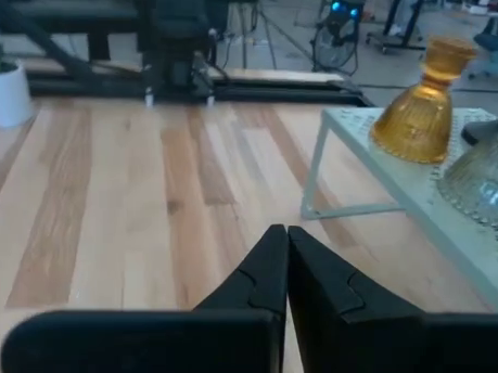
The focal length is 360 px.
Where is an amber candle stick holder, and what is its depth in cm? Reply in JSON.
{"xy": [410, 130], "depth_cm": 28.3}
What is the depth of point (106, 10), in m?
0.813
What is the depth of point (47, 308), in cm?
28.1
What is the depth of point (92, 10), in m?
0.797
